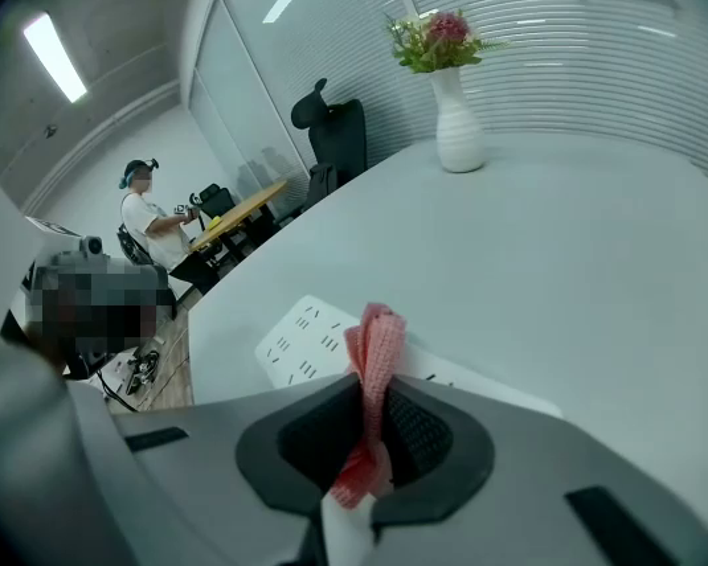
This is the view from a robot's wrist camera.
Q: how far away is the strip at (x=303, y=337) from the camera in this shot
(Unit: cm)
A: 17.2 cm.
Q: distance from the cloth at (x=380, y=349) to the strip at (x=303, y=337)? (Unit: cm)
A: 9.9 cm.
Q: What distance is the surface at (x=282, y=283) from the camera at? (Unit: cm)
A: 31.2 cm.
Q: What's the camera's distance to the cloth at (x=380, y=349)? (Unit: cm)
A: 9.2 cm.
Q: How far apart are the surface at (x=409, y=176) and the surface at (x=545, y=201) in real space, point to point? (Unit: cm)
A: 31.4 cm.
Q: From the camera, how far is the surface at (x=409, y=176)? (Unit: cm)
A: 43.8 cm.
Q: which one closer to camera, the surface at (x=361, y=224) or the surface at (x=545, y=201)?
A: The surface at (x=545, y=201).
